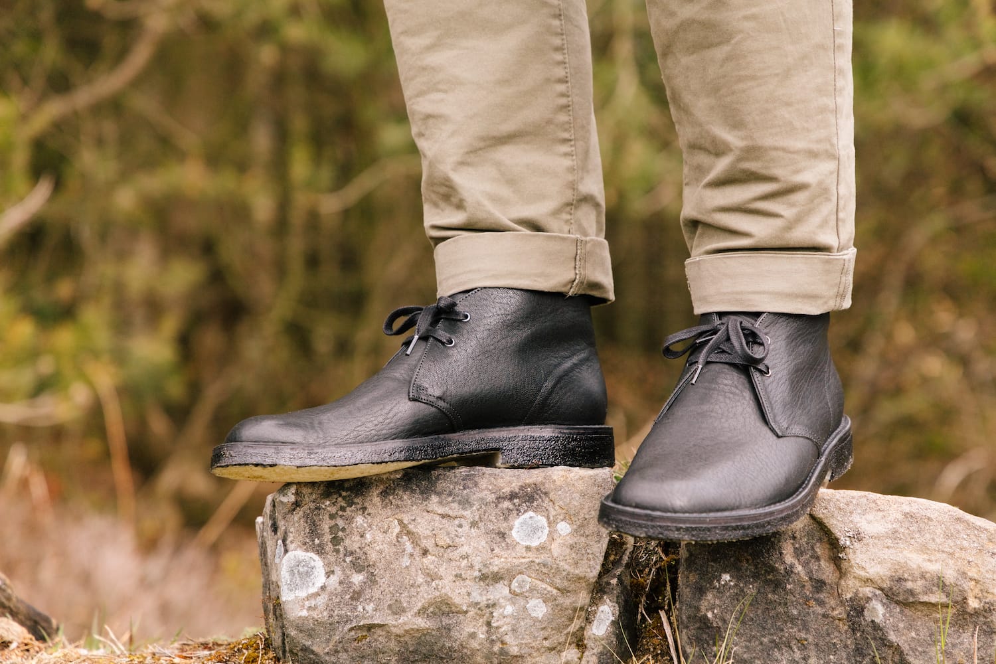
Quick one: is the black leather boot at x=450, y=398 under 90 millimeters wide? True or false? -> false
How long do you think the rolled pant cuff at x=525, y=264 is? No need to be exact. Tell me briefly. -> Around 134 millimeters, longest side.
which is deeper the rolled pant cuff at x=525, y=264 or the bare branch at x=101, y=83
Answer in a sentence. -> It would be the bare branch.
real length of the black leather boot at x=450, y=398? No need to be exact. Tell me briefly. -> Around 301 millimeters long.
